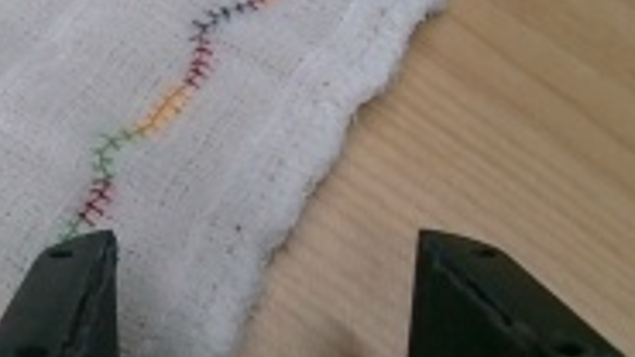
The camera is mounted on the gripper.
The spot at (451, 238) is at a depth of 94 millimeters.
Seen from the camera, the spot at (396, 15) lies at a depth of 147 millimeters.
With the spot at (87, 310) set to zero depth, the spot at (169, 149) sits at 34 millimeters.
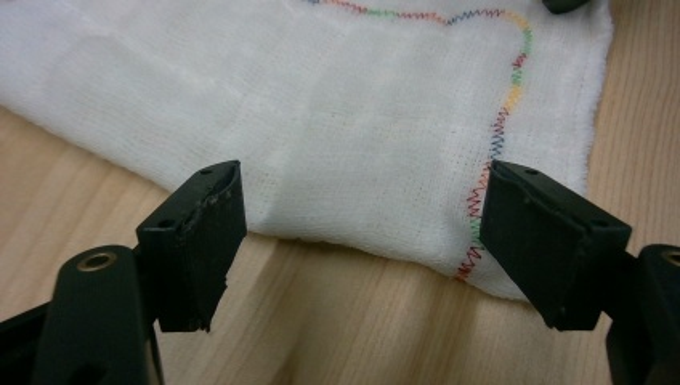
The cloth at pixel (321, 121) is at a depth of 140 millimeters.
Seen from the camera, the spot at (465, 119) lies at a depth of 139 millimeters.
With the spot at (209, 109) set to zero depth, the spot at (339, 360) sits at -40 millimeters.
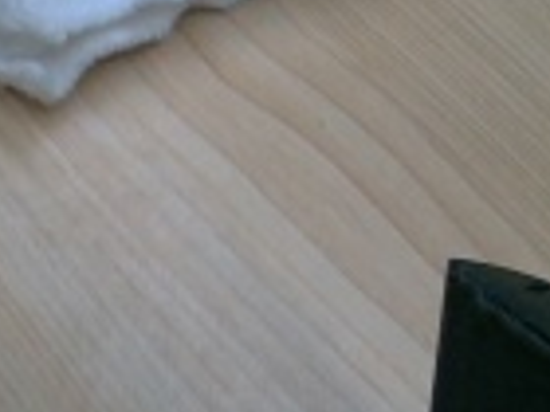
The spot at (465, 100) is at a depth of 220 millimeters.
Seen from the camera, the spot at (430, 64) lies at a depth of 221 millimeters.
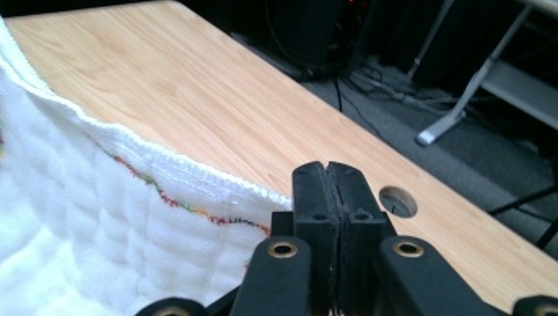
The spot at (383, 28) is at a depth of 2114 millimeters.
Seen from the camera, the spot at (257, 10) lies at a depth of 1743 millimeters.
